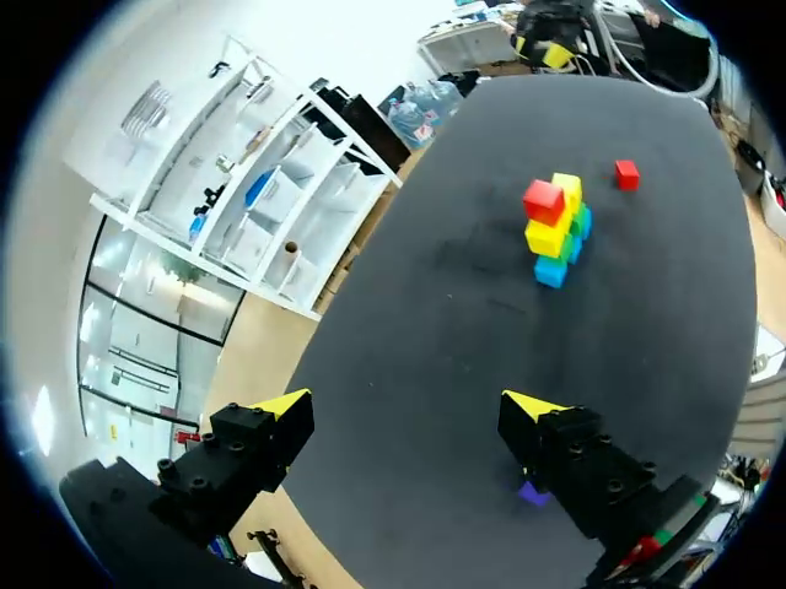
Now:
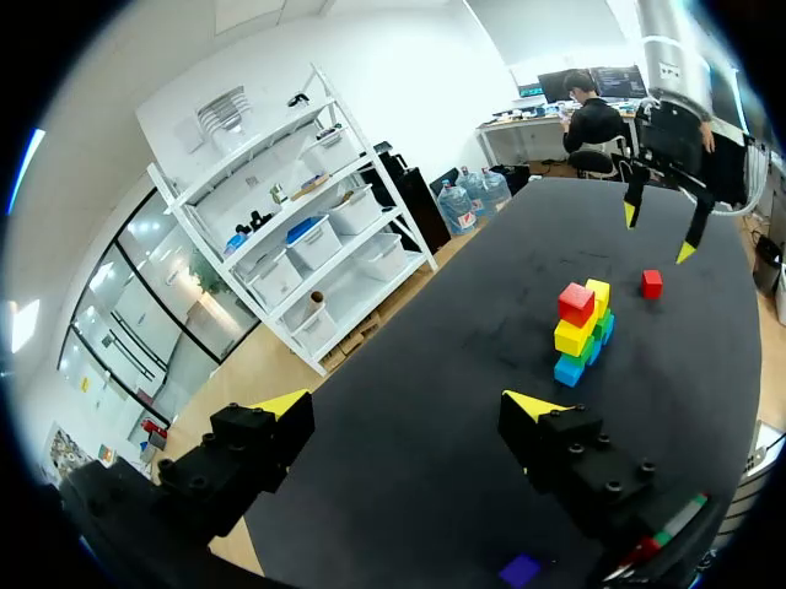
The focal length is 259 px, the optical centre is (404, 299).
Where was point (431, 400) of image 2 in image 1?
[418, 324]
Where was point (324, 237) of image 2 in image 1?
[282, 187]
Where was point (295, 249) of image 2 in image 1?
[256, 209]
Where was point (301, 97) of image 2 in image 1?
[221, 65]
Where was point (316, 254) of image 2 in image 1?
[278, 207]
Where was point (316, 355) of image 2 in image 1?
[307, 303]
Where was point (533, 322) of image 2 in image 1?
[504, 221]
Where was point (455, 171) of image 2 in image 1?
[400, 88]
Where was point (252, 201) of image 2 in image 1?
[201, 180]
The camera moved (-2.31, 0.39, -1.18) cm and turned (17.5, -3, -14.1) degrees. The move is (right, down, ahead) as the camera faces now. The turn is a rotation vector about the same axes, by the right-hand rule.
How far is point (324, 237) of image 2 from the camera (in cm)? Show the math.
Same point in image 1: (282, 187)
Lens distortion: too large to triangulate
Depth by eye: about 141.5 cm
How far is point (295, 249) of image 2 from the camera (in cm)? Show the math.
Same point in image 1: (256, 209)
Lens distortion: too large to triangulate
Depth by eye: about 133.8 cm
